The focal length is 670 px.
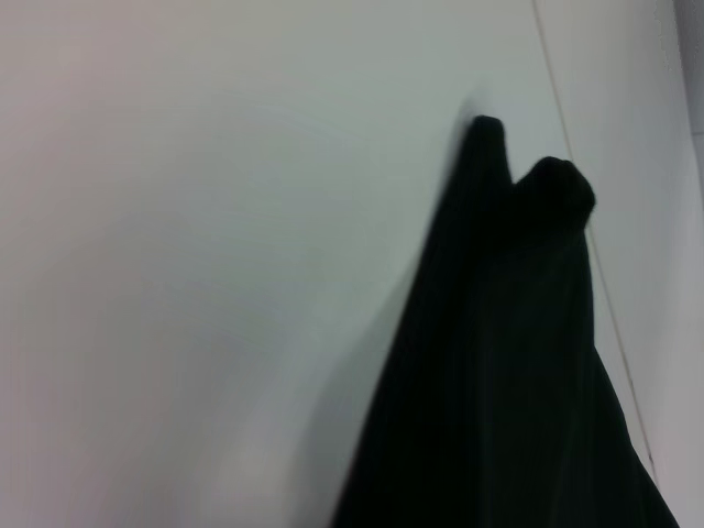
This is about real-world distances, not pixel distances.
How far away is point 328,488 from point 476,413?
0.242 feet

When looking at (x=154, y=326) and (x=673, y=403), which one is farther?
(x=673, y=403)

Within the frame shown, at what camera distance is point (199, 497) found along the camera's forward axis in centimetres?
14.6

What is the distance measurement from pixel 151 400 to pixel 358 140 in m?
0.10

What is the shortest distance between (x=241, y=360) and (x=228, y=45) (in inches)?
2.92

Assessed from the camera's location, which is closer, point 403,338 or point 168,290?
point 168,290

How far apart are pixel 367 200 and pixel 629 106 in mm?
450

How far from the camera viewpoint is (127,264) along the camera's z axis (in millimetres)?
132

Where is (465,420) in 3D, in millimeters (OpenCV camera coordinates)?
(42, 54, 235)

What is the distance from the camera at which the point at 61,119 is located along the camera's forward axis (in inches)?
4.80

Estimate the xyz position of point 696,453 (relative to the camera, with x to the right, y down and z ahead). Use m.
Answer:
(0.434, 0.230, 0.834)

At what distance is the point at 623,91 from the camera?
55.4cm

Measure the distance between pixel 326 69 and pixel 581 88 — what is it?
0.976 ft

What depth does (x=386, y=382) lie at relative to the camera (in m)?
0.22

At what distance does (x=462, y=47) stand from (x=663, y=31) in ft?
1.98

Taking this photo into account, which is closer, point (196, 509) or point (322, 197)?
point (196, 509)

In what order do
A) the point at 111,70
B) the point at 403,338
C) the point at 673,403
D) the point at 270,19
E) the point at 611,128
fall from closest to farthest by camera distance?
the point at 111,70 → the point at 270,19 → the point at 403,338 → the point at 611,128 → the point at 673,403

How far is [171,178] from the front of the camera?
0.14 m

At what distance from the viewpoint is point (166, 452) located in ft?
0.46

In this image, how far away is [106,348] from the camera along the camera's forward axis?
12.8 cm

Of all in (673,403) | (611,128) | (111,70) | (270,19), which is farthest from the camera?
(673,403)

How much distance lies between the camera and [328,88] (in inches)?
7.60

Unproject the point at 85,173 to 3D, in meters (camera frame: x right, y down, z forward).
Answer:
(-0.048, -0.018, 0.126)
